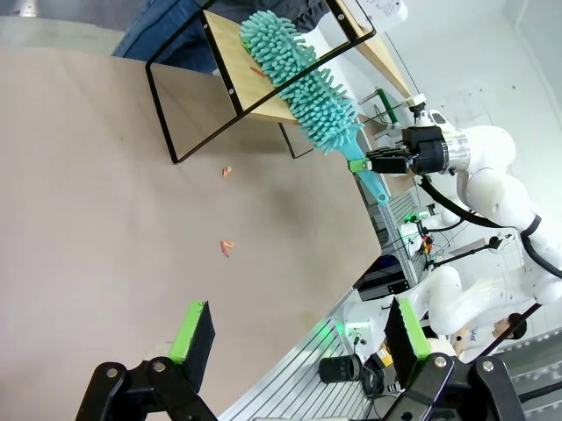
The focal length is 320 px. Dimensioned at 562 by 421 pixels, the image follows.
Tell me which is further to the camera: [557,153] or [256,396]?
[557,153]

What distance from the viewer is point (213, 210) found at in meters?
0.547

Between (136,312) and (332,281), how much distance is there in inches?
21.15

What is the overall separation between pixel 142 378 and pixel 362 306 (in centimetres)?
107.0

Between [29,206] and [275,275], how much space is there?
45.7 centimetres

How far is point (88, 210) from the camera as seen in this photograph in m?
0.355

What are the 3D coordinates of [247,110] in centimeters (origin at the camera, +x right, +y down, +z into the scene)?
(-5.5, -15.8, 40.5)

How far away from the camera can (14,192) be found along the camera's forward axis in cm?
27.4

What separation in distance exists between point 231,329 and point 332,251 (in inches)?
17.44

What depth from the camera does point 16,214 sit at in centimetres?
27.1

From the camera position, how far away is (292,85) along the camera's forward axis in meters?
0.486

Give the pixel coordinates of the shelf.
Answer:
[263,101]

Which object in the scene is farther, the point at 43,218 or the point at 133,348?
the point at 133,348

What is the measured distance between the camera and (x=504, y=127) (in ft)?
9.879

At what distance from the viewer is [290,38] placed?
0.464 m

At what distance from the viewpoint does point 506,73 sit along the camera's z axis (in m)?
2.850

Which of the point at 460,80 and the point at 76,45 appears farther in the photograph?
the point at 460,80

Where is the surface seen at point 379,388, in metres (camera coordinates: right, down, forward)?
(0.365, 0.639, 1.110)
